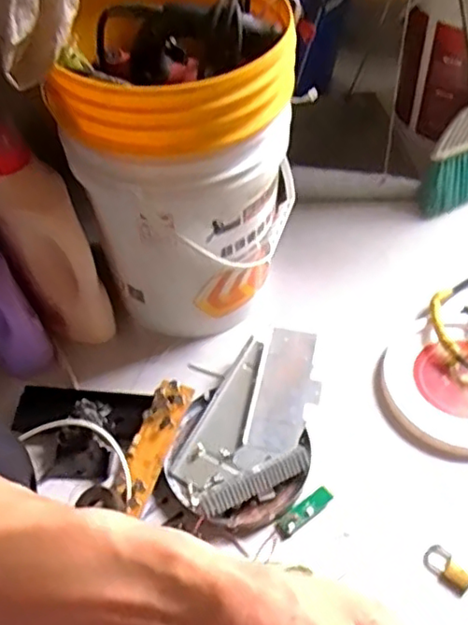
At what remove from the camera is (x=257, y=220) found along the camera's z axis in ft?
2.892

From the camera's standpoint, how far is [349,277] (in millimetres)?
1057

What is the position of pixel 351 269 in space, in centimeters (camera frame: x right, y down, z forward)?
(19.6, -7.2, 107.0)

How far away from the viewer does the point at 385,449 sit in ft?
2.918

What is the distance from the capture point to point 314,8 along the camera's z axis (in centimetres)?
100.3

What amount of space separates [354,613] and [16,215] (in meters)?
0.709

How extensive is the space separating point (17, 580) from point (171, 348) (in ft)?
2.325

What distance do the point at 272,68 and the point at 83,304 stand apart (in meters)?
0.458

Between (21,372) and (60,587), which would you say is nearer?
(60,587)

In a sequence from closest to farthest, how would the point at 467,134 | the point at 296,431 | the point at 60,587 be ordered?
the point at 60,587, the point at 296,431, the point at 467,134

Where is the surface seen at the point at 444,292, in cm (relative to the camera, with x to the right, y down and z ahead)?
(34.0, -3.2, 104.2)

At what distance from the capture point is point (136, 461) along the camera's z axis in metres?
0.868

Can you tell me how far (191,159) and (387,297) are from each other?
45.3 centimetres

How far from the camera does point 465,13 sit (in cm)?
102.5

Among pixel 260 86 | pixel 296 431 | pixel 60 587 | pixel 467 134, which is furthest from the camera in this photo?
pixel 467 134

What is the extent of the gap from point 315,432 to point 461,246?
0.454m

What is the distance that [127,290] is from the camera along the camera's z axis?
3.302ft

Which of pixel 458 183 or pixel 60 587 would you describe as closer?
pixel 60 587

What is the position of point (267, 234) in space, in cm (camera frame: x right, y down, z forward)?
(4.9, -11.3, 93.0)

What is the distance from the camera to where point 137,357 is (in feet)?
3.294

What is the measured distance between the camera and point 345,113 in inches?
55.67

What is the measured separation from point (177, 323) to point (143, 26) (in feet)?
1.430
